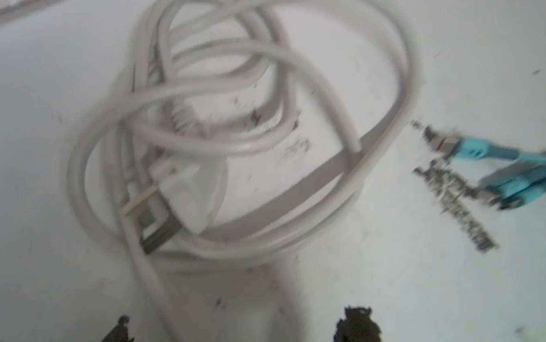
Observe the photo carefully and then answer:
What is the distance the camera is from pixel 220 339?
4.08 inches

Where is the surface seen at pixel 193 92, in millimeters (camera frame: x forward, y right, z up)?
(137, -42, 38)

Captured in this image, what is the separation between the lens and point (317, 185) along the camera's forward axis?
0.14 m

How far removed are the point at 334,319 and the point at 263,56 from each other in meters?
0.13

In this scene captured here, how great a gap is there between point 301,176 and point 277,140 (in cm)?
2.1

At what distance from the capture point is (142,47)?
0.15m

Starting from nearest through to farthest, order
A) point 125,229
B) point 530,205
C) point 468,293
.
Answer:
point 125,229 → point 468,293 → point 530,205

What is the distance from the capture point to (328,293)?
0.393ft

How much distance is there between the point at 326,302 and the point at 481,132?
0.13 meters

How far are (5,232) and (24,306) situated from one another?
0.03 metres

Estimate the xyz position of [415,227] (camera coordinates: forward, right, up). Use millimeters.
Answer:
(141, 66, -25)

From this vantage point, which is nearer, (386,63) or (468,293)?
(468,293)

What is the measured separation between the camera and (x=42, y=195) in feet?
0.36

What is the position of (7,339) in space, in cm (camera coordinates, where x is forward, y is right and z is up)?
(8.7, -10.1, -6.0)

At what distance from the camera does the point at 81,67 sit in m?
0.14

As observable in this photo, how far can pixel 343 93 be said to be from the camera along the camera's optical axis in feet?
0.54

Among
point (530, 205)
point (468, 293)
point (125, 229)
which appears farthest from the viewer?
point (530, 205)

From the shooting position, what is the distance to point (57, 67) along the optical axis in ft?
0.44

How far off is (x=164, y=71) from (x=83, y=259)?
97mm

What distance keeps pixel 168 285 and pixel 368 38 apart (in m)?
0.18

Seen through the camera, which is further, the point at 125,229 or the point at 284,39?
the point at 284,39

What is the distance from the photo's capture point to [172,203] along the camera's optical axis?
0.312 feet
